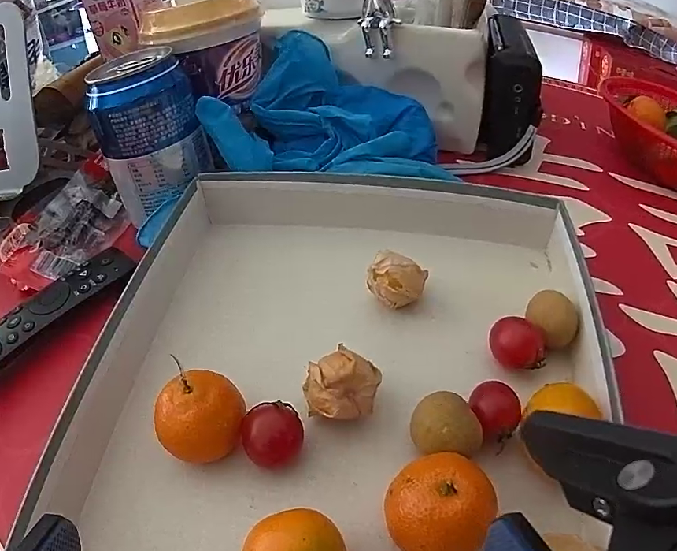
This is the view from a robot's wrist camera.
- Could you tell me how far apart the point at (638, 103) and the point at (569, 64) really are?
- ~135.6 centimeters
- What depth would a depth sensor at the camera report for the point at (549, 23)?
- ~130.4 centimeters
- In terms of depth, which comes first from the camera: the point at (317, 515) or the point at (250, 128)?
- The point at (317, 515)
